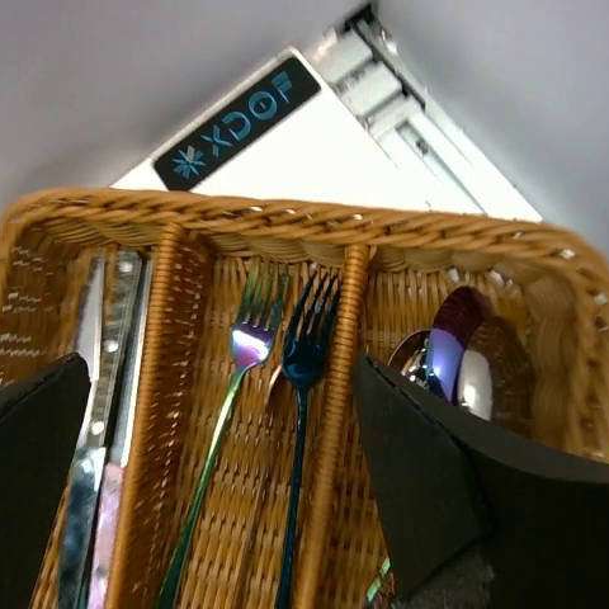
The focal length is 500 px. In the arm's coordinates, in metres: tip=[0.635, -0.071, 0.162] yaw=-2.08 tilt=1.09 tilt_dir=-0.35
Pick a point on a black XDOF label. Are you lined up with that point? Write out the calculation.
Black XDOF label: at (239, 123)
Where the gripper would land if it went straight down: (290, 381)
Offset right in the picture ≈ -0.032 m
Offset up in the picture ≈ 0.156 m
Picture right, in the arm's axes = (cos(yaw), sin(yaw)) = (cos(-2.08), sin(-2.08)) = (-0.487, -0.873)
Picture up, in the arm's axes = (-sin(yaw), cos(yaw)) = (0.873, -0.487)
Move = offset right · picture right + offset up · picture up = -0.032 · (-0.487, -0.873) + 0.156 · (0.873, -0.487) = (0.152, -0.048) m
Goal = tip + move = (0.635, -0.071) + (0.152, -0.048) = (0.787, -0.119) m
Length of the move = √(0.152² + (-0.048)²) = 0.159 m
Lined up (within 0.02 m)? 0.159 ≥ 0.02, so no
